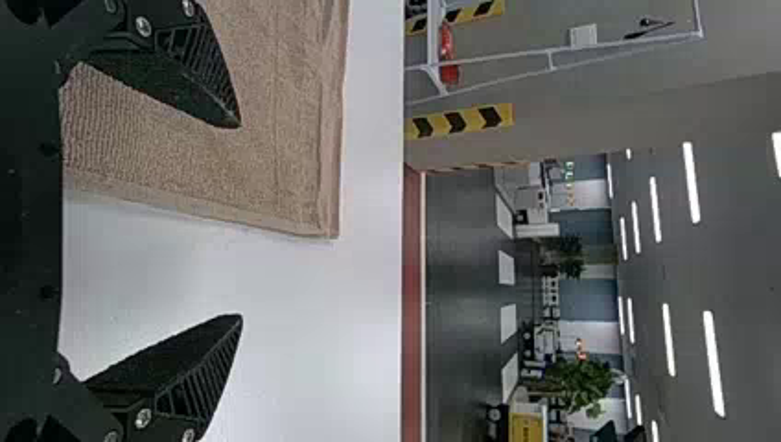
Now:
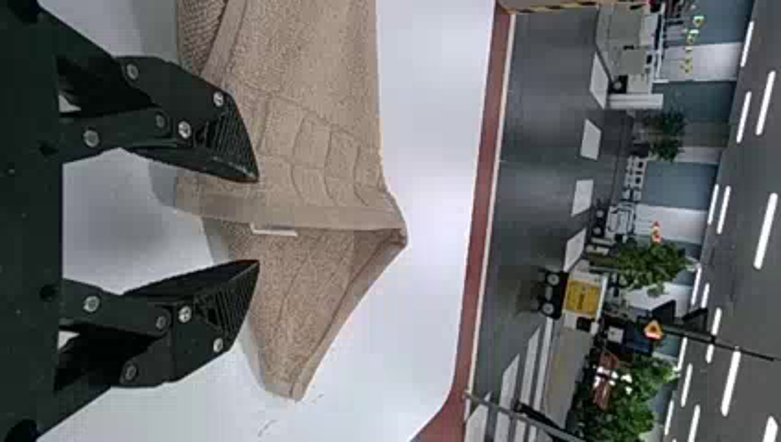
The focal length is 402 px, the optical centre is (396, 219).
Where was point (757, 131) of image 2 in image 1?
[637, 250]
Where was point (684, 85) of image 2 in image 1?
[572, 214]
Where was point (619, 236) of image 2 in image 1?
[549, 356]
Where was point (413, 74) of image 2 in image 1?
[334, 334]
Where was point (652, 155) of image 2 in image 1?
[561, 274]
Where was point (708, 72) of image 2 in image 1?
[587, 203]
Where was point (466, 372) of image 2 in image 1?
out of view
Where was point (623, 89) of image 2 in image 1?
[525, 220]
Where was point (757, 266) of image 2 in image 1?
[672, 374]
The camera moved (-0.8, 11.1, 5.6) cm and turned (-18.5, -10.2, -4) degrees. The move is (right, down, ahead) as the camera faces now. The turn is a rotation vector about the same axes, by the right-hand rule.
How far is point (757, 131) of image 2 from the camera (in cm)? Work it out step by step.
In image 1: (637, 250)
Lens distortion: small
Corrected for the turn = (637, 250) rotated by (18.5, 10.2, 4) degrees = (756, 136)
Shift in y = 136 − 131 = 5 px, too small to triangulate
Depth ≈ 822.8 cm
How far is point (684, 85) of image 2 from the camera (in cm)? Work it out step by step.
In image 1: (572, 214)
Lens distortion: small
Corrected for the turn = (572, 214) rotated by (18.5, 10.2, 4) degrees = (684, 88)
Shift in y = 88 − 85 = 3 px, too small to triangulate
Depth ≈ 1170.4 cm
